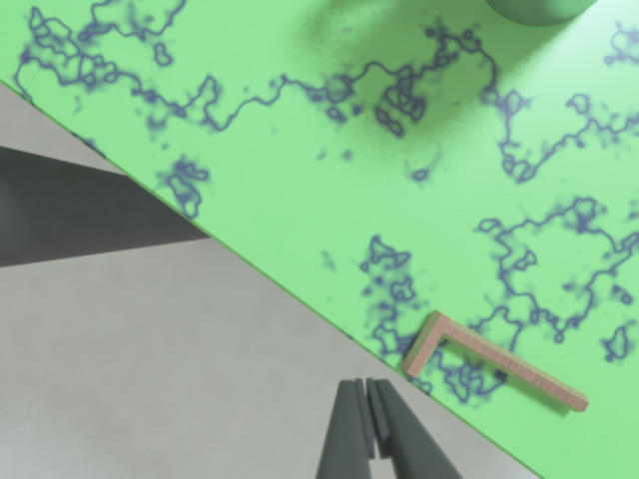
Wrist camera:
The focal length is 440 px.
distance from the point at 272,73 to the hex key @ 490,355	162 millimeters
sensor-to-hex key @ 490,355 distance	196 millimeters
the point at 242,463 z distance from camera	1129 millimeters
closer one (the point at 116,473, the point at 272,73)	the point at 272,73
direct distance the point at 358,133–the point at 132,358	1107 millimeters
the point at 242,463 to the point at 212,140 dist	1129 millimeters
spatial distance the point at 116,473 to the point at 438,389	1223 millimeters
